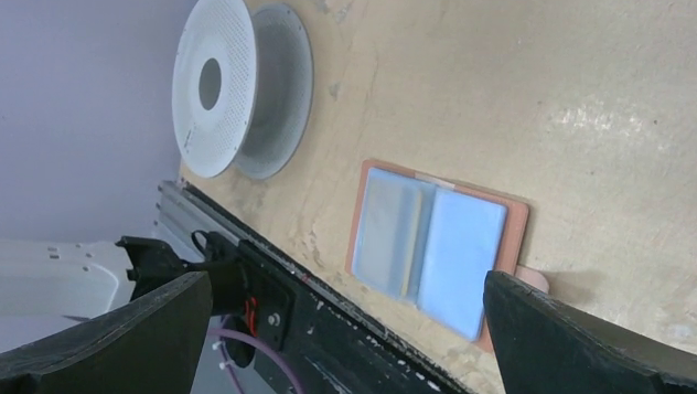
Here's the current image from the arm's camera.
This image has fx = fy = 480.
**The spot at (407, 96) is how far from the camera? Roughly is fine. Tell me briefly.**
Maybe 387 mm.

**The spot at (417, 251) is how far from the camera? Roughly is fine. Tell me briefly.**
Maybe 365 mm.

**The spot at (570, 183) is how far from the camera? Roughly is fine. Tell me briefly.**
Maybe 287 mm.

**The spot at (499, 21) is how far from the camera? Roughly is fine. Tell me briefly.**
Maybe 325 mm.

